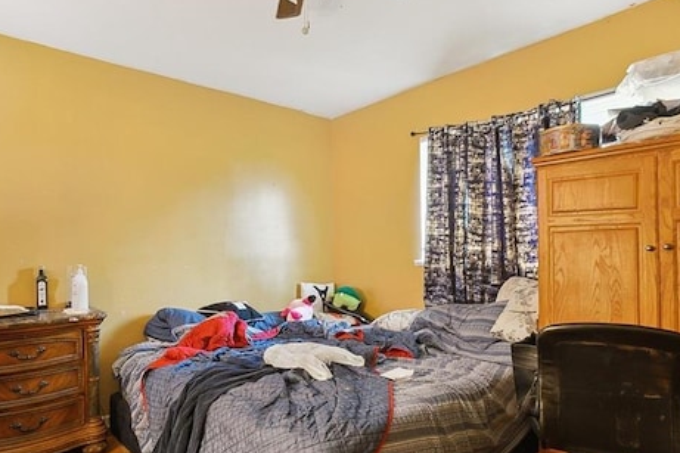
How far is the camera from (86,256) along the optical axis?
2851 mm

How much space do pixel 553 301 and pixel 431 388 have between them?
0.82 m

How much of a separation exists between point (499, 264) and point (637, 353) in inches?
67.4

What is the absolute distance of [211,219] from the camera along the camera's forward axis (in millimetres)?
3540

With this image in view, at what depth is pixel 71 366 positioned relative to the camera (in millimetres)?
2335

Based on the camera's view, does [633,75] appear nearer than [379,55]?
Yes

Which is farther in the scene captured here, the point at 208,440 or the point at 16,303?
the point at 16,303

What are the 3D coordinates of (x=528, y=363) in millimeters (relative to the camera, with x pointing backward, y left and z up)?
(-2067, -912, -671)

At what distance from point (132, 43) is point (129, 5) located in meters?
0.45

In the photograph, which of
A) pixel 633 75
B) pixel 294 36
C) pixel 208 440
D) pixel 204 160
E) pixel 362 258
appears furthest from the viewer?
pixel 362 258

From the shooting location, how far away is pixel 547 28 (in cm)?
290

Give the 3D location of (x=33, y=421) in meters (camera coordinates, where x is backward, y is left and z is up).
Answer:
(-2.17, 1.71, -1.08)

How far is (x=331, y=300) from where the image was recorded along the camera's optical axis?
163 inches

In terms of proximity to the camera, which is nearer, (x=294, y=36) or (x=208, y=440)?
(x=208, y=440)

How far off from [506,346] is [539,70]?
189 centimetres

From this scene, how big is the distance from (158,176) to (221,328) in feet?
4.57

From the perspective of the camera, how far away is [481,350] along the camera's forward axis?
2492mm

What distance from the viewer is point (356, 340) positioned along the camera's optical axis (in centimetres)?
260

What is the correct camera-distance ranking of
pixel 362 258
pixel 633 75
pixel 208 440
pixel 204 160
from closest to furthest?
1. pixel 208 440
2. pixel 633 75
3. pixel 204 160
4. pixel 362 258

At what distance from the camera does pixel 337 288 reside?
13.9 ft

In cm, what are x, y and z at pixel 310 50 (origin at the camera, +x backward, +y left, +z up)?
(-306, 22, 122)

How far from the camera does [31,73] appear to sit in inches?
108

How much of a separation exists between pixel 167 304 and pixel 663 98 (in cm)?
333
